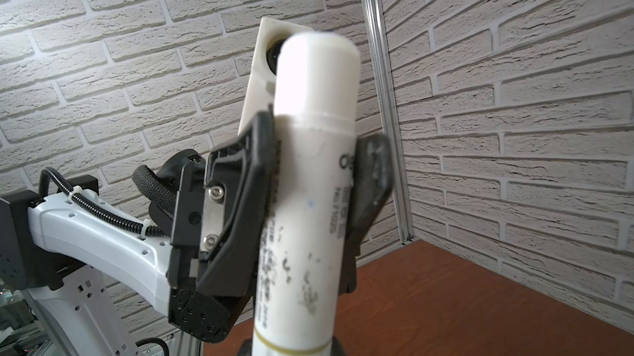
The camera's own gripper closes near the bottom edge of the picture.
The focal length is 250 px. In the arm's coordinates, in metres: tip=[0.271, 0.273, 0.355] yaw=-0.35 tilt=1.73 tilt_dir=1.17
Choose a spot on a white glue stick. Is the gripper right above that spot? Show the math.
White glue stick: pixel (320, 62)
Spot straight below the gripper: (286, 351)
Gap right in the image: about 0.035 m
Gap up in the image: about -0.011 m, after correcting for the viewing angle (in raw pixels, the point is above the landing spot)
Image right, in the arm's axes = (cos(yaw), sin(yaw)) = (cos(-0.35), sin(-0.35)) = (0.939, -0.343)
Image up, in the arm's axes = (-sin(yaw), cos(yaw)) = (0.343, 0.939)
Move = gap right * image right + gap up * image up = 0.035 * (0.939, -0.343) + (-0.011) * (0.343, 0.939) = (0.029, -0.022) m
New position = tip + move = (0.271, 0.273) + (0.029, -0.022) = (0.300, 0.251) m
Length of the move = sqrt(0.029^2 + (-0.022)^2) = 0.036 m
Lined up (within 0.02 m)? 0.036 >= 0.02, so no
